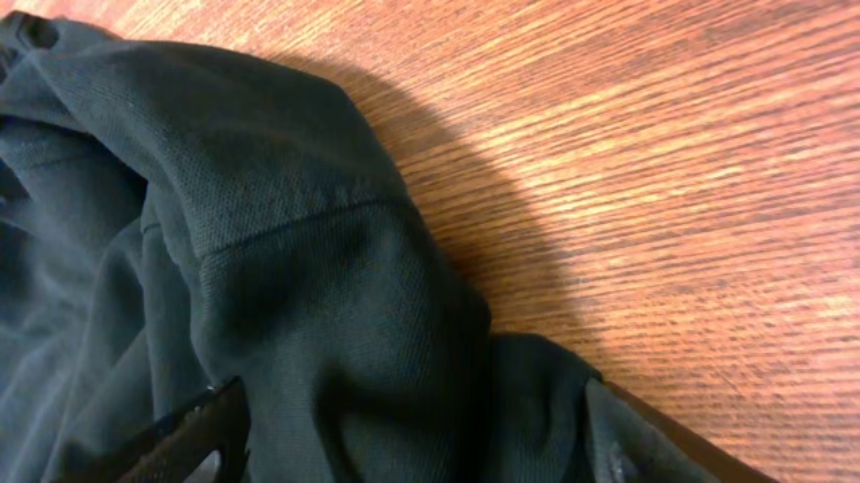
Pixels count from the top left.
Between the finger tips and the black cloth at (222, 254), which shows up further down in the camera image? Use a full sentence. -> The finger tips are further down in the camera image.
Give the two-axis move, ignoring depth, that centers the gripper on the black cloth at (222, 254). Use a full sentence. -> The planar move that aligns the end effector with the black cloth is 4.3 cm left and 3.0 cm up.
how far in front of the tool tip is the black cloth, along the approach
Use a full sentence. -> Moving straight along its axis, the tool tip reaches the level of the black cloth after 1.0 cm.
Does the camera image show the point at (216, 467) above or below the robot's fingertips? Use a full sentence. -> In the camera image, the point at (216, 467) is below the robot's fingertips.
